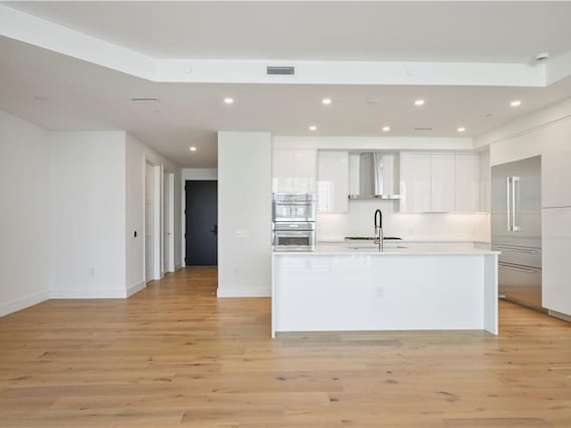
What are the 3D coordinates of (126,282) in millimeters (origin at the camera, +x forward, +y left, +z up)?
(5251, 2420, -1045)

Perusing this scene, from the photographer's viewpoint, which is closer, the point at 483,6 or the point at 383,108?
the point at 483,6

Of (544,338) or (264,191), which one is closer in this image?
(544,338)

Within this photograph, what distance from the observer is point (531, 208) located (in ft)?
14.9

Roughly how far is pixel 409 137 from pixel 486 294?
307cm

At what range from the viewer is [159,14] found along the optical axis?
256 cm

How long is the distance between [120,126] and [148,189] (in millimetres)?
2019

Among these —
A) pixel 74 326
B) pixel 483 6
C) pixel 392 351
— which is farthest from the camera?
pixel 74 326

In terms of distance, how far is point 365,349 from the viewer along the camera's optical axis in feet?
10.3

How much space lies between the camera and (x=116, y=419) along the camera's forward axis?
2023 millimetres

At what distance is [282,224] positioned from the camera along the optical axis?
5.62m

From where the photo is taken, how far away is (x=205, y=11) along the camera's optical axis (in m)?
2.53

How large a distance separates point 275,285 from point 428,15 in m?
2.64

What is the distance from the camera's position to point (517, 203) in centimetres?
476

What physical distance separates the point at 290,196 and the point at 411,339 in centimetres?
292

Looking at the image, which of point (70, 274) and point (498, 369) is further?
point (70, 274)

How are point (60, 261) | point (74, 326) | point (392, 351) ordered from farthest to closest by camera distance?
1. point (60, 261)
2. point (74, 326)
3. point (392, 351)

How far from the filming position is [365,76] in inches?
134

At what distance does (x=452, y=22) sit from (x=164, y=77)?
98.0 inches

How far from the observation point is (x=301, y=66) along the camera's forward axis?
3363 millimetres

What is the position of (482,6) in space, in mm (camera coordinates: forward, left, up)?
(2510, -1374, 1454)

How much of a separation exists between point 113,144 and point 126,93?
1.85 metres

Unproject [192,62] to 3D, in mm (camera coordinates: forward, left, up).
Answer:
(3317, 887, 1441)
